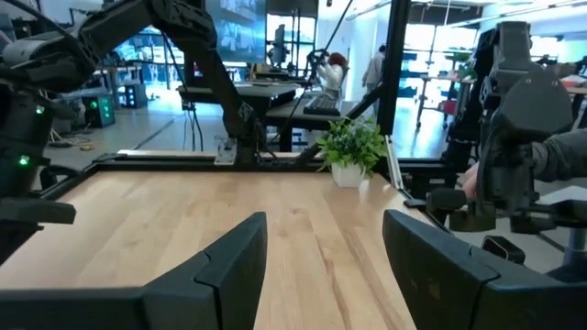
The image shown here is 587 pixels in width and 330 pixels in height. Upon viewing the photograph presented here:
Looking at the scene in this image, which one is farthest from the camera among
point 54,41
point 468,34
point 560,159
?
point 468,34

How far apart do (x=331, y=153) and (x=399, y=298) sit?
34.9 centimetres

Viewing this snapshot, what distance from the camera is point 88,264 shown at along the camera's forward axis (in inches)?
15.83

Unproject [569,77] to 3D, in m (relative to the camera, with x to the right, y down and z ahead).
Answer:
(2.985, -0.992, 3.216)

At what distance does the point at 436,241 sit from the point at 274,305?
12.40 inches

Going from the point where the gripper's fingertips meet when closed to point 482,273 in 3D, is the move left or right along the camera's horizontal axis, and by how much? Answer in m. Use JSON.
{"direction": "right", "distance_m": 0.029}

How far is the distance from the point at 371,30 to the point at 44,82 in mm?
4618

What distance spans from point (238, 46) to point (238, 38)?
0.134 ft

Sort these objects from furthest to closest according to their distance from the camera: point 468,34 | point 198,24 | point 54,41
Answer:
point 468,34
point 198,24
point 54,41

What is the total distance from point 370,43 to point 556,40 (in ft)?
8.06

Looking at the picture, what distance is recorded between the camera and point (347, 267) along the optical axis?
424 millimetres

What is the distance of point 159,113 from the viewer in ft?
16.63

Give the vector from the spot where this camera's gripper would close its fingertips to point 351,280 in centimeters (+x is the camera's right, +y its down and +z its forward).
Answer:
(6.5, 13.2, 28.9)

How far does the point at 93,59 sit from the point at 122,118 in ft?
17.56

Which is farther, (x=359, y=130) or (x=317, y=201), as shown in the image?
(x=359, y=130)

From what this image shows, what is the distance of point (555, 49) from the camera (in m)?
3.99

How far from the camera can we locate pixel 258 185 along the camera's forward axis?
27.07 inches

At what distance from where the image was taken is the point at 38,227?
0.31 metres

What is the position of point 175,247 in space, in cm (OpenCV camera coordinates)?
(-18.2, 12.1, 44.8)

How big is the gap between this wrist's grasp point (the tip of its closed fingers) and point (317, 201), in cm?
52.2

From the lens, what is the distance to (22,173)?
0.32m

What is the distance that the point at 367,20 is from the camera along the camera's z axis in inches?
168.25

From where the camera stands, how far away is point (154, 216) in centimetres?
53.4

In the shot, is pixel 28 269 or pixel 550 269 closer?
pixel 28 269

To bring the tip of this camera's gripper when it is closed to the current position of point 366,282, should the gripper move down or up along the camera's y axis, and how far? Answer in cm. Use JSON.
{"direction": "down", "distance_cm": 13.4}

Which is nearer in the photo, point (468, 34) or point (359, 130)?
point (359, 130)

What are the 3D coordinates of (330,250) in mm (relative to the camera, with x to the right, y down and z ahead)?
(54, 128, 461)
